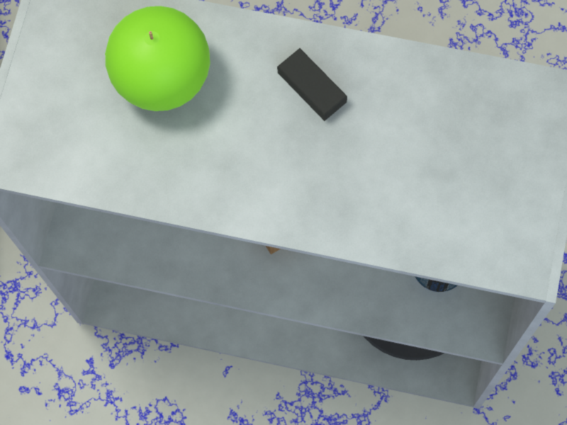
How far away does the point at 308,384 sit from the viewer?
154.6 centimetres

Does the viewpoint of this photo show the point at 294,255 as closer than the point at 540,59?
Yes

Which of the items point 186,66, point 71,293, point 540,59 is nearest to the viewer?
point 186,66

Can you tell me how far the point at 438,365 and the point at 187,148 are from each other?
574 millimetres

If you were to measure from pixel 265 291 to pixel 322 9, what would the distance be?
511mm

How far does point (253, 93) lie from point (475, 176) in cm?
19.3

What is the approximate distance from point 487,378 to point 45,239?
48.7 centimetres

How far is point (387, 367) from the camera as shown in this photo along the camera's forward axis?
60.69 inches

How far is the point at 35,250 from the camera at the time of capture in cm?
129.8

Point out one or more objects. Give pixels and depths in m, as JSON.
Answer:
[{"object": "block", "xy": [312, 84], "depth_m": 1.079}]

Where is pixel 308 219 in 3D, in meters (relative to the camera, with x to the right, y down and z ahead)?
(0.020, 0.006, 1.061)

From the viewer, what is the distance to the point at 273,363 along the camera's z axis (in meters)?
1.547

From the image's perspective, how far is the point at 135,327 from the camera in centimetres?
156.4

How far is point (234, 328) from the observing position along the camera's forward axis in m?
1.560

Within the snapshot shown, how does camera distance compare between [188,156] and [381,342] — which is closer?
[188,156]

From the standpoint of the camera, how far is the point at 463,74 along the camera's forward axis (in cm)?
109.5

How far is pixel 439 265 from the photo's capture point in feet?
3.434

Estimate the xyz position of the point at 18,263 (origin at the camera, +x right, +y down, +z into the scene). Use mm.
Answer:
(-318, 62, 1598)
